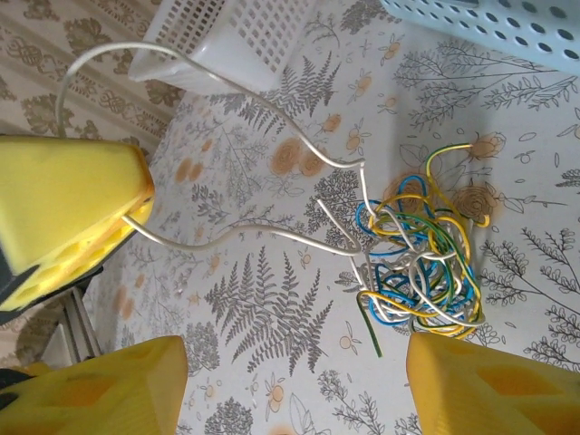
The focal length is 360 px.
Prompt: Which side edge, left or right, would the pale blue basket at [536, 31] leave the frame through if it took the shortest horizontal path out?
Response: right

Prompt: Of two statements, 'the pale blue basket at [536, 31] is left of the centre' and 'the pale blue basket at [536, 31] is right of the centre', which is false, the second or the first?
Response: the first

